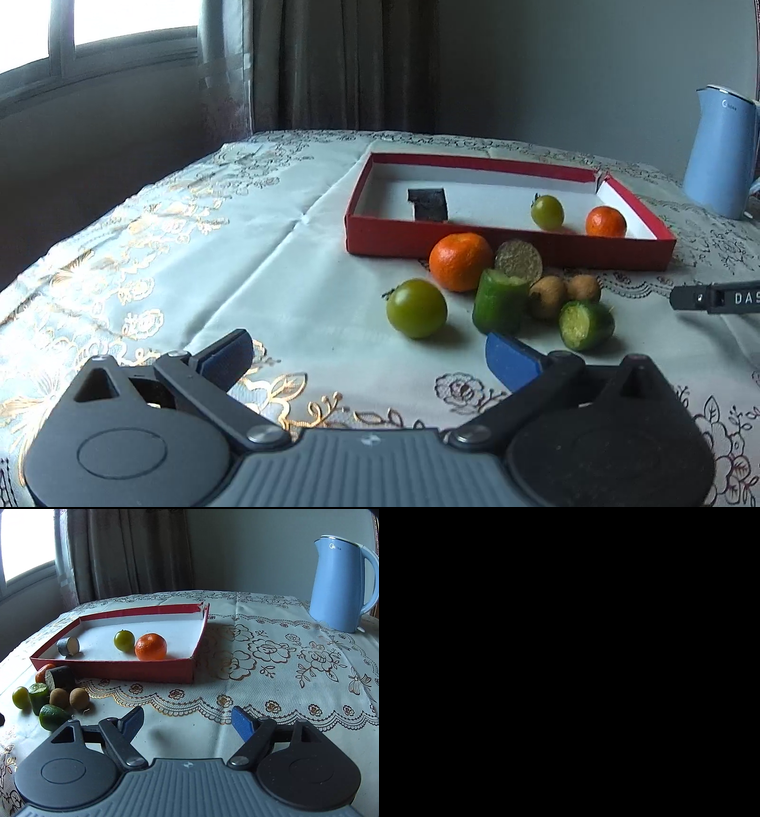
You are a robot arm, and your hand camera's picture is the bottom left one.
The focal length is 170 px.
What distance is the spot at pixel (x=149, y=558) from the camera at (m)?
0.898 m

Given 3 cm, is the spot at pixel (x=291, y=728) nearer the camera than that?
no

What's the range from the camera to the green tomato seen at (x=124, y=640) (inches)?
10.4 in

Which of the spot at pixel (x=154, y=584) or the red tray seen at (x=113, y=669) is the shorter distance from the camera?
the red tray seen at (x=113, y=669)

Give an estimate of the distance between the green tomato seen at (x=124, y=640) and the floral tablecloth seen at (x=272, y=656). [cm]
22.6 cm

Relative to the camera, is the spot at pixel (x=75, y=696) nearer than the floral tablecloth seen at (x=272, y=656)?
yes

